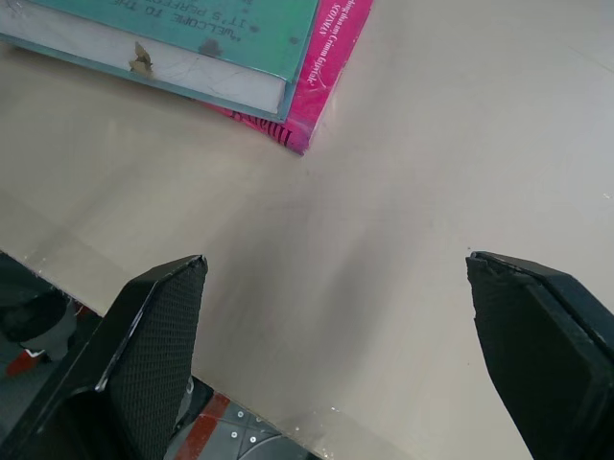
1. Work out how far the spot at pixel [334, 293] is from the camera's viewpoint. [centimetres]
18.0
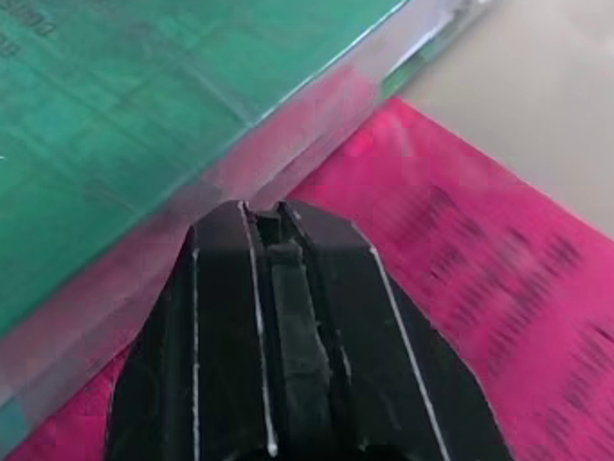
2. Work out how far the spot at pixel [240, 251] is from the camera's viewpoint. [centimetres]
7.6
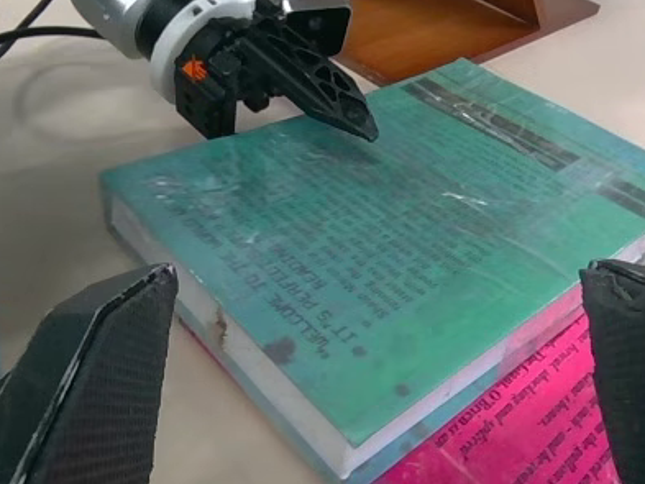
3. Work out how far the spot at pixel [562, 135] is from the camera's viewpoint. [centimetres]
33.5
